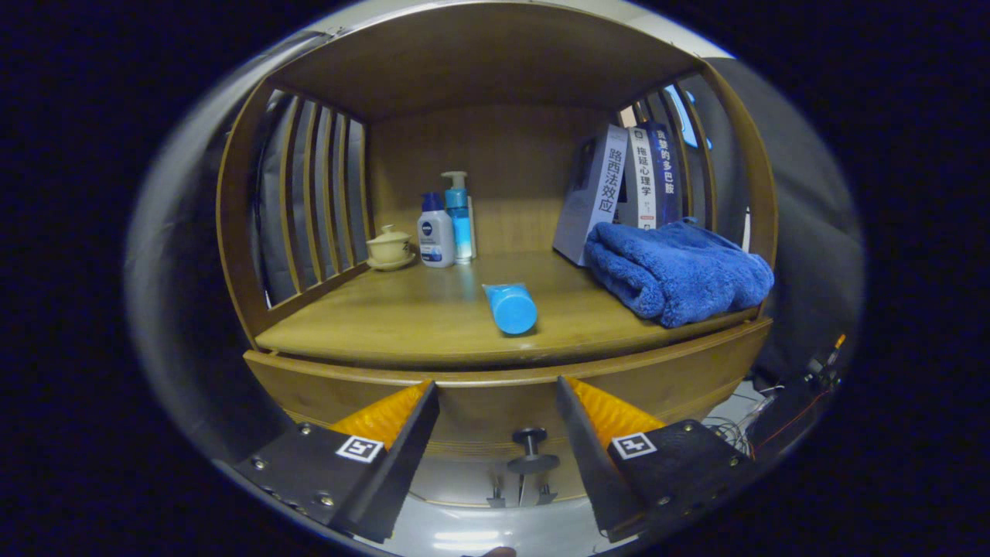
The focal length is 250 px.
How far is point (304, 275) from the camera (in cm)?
25.5
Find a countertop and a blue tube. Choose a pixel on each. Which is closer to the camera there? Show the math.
Countertop: pixel (402, 317), depth ~ 21.9 cm
Blue tube: pixel (510, 308), depth ~ 17.2 cm
Compare the depths: 17.2 < 21.9
Closer: blue tube
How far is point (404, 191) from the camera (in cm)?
43.8
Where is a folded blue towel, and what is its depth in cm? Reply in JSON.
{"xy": [677, 271], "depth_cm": 15.1}
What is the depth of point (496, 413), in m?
0.144
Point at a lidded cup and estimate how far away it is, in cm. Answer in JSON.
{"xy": [389, 247], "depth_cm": 38.3}
